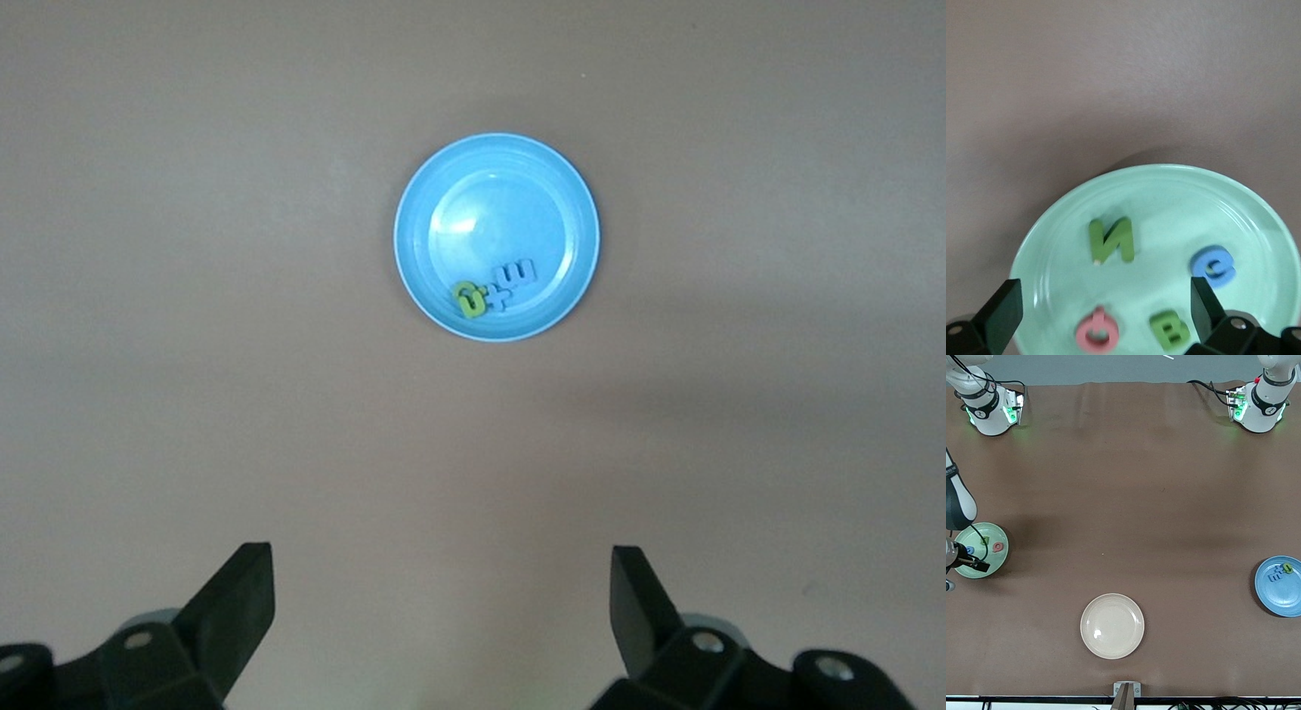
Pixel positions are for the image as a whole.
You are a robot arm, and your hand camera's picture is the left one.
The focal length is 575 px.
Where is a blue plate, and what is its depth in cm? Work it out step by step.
Pixel: (495, 200)
Edges: (496, 133), (496, 342)
Apparent size = 342 - 133 = 209 px
True size ~ 20.0 cm
Depth = focal length * true size / apparent size = 575 * 20.0 / 209 = 55.0 cm
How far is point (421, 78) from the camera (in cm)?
55.4
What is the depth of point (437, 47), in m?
0.548
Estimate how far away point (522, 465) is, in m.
0.627
